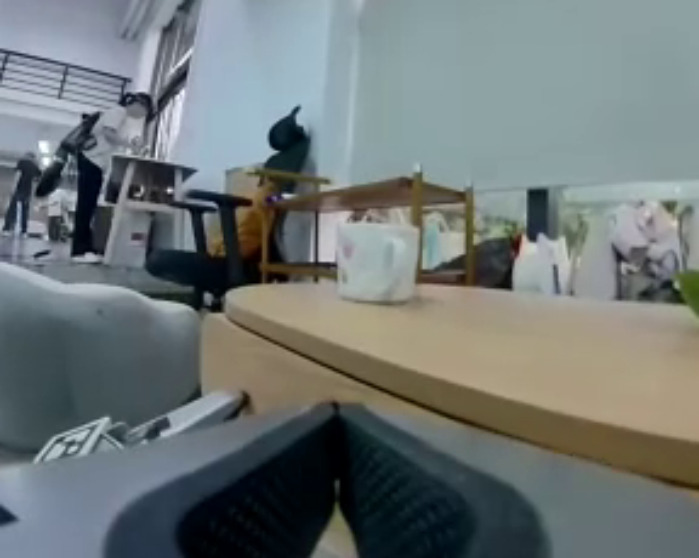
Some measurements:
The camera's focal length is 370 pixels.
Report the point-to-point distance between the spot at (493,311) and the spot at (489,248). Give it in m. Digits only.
0.813
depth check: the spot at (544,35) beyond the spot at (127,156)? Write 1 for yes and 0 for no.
0
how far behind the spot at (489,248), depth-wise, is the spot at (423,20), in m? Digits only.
0.295
